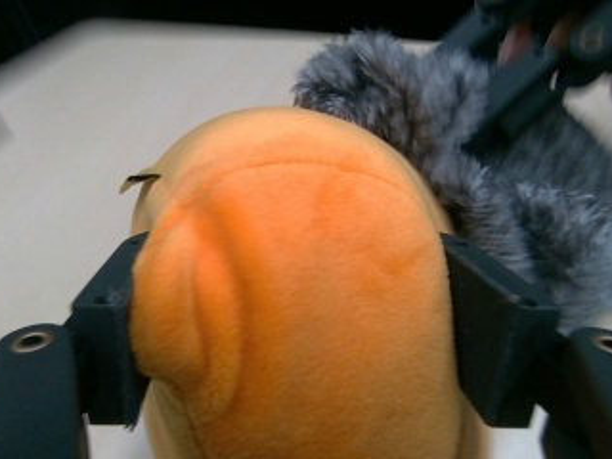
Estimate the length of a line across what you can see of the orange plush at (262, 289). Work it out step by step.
Real span ~ 5.9 cm
Opposite edges: (132, 298), (447, 277)
Span in pixels = sqrt((447 - 132)**2 + (298 - 277)**2) = 316 px
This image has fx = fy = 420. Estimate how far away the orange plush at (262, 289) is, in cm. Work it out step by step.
Distance = focal length * real span / span in pixels = 420 * 5.9 / 316 = 7.8 cm
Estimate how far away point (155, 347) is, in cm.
7.0
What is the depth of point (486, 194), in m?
0.115
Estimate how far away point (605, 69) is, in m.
0.111
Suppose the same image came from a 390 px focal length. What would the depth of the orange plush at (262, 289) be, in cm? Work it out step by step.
Distance = focal length * real span / span in pixels = 390 * 5.9 / 316 = 7.3 cm
